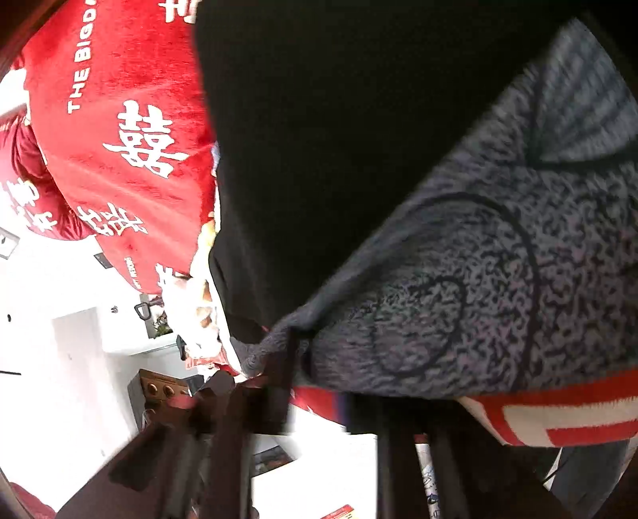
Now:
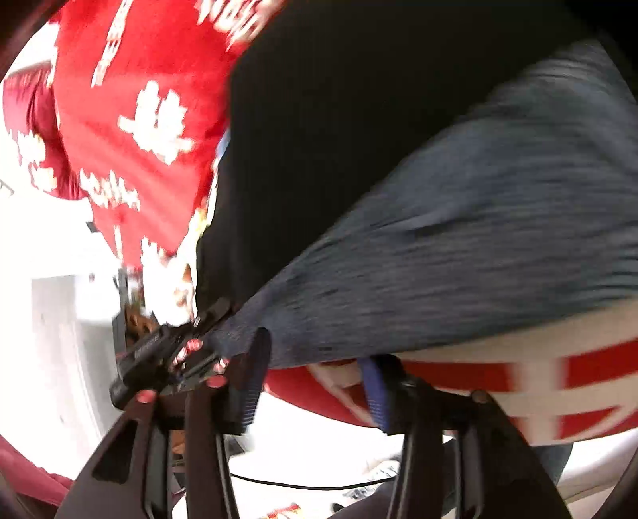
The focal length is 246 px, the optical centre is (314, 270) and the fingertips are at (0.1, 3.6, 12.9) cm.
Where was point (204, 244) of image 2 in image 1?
[217, 258]
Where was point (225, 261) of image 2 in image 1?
[240, 270]
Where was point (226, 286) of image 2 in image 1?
[249, 304]
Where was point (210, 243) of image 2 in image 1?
[224, 256]
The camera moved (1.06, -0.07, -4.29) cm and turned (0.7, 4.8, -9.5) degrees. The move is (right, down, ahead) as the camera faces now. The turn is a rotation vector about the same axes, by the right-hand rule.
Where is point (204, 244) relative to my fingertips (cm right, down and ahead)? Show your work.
In image 1: (217, 258)
Lens distortion: too large to triangulate
Depth by eye ≈ 30.5 cm
Right of the camera ≈ -14.7 cm
Down from the camera ≈ -3.5 cm
From the fingertips = (right, down, depth) − fingertips = (-14.7, -3.5, 30.5) − (0.1, 3.6, 12.9) = (-14.8, -7.1, 17.6) cm
Between the fingers? no
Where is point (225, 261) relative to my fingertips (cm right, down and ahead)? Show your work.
In image 1: (240, 270)
Lens distortion: small
Corrected for the turn = (240, 270) rotated by (-0.7, -4.8, 9.5) degrees = (218, 259)
Parallax in x = 218 − 225 = -7 px, too small to triangulate
Depth by eye ≈ 25.1 cm
Right of the camera ≈ -9.4 cm
Down from the camera ≈ -1.0 cm
From the fingertips = (right, down, depth) − fingertips = (-9.4, -1.0, 25.1) − (0.1, 3.6, 12.9) = (-9.5, -4.6, 12.2) cm
Between the fingers? no
